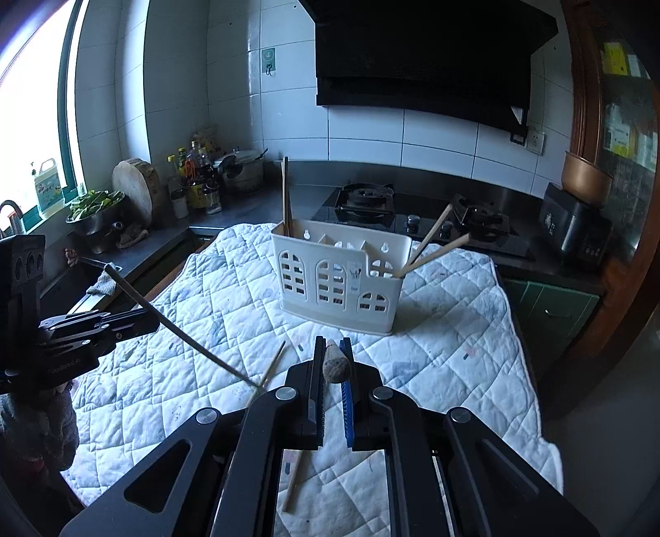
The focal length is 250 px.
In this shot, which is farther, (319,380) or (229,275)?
(229,275)

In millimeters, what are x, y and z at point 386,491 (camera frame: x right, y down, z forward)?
(62, 222, 196)

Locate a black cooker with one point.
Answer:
(573,231)

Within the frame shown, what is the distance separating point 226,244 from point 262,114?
2.587ft

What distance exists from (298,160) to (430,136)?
604mm

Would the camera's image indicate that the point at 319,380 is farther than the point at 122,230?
No

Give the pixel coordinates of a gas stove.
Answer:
[413,206]

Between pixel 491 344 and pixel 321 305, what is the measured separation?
0.954 ft

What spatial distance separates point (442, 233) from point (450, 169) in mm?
447

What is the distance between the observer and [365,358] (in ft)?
1.15

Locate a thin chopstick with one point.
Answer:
(270,367)

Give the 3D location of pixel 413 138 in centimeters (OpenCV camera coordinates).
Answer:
(36.3, -60.7, 91.4)

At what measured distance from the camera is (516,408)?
0.25 meters

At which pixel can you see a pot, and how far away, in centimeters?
(243, 169), 97.2 centimeters

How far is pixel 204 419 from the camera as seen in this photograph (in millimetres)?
62

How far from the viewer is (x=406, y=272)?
0.31 m

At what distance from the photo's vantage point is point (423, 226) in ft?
2.53

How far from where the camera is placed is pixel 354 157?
1.04 meters

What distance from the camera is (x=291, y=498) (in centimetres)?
19.1

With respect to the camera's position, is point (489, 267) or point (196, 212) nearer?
point (489, 267)

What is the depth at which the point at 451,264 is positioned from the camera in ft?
1.77
